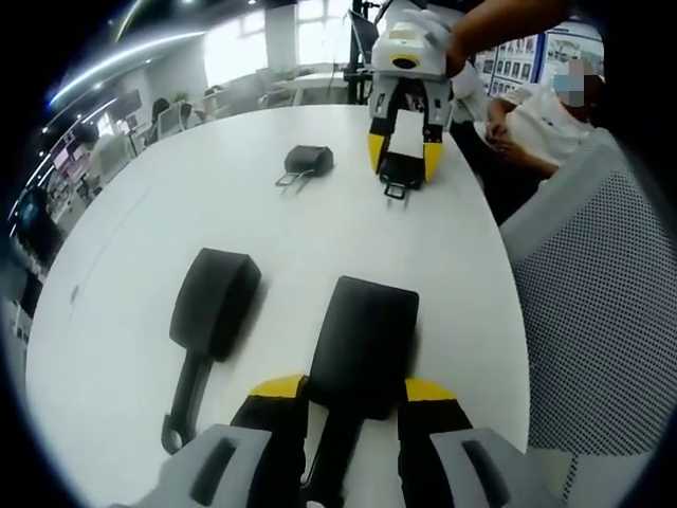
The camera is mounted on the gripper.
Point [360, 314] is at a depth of 5 in.
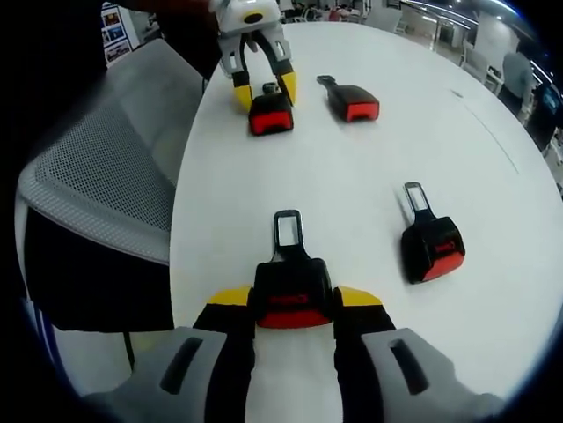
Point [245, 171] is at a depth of 7 in.
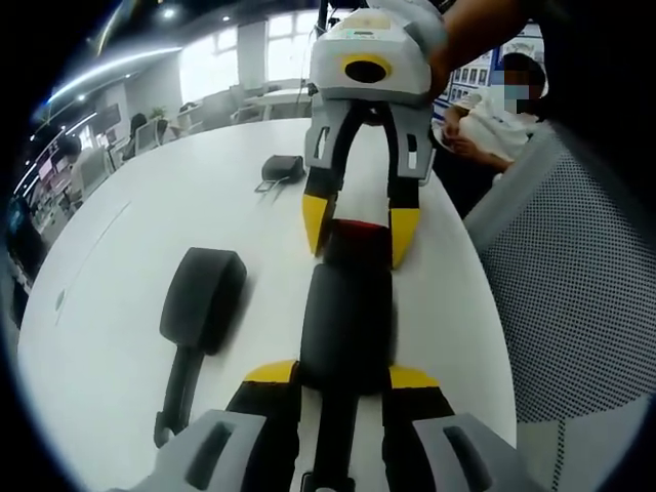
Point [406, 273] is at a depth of 7 in.
